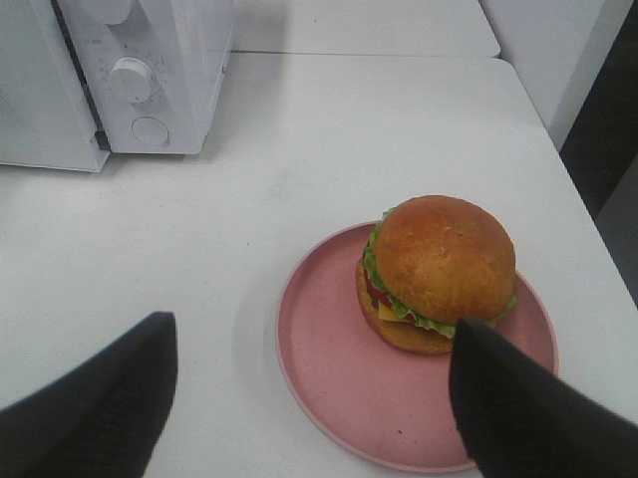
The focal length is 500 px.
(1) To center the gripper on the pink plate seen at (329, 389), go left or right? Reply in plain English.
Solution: To bring the tool in line with the pink plate seen at (329, 389), nudge it right.
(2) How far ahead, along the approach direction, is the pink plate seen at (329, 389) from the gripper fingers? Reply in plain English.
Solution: The pink plate seen at (329, 389) lies ahead of the gripper tips, along the gripper axis, by 18cm.
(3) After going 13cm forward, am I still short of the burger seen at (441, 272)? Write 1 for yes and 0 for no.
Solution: 1
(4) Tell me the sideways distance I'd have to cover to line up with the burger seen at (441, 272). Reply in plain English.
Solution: To line the gripper up with the burger seen at (441, 272), it needs to move 8cm to the right.
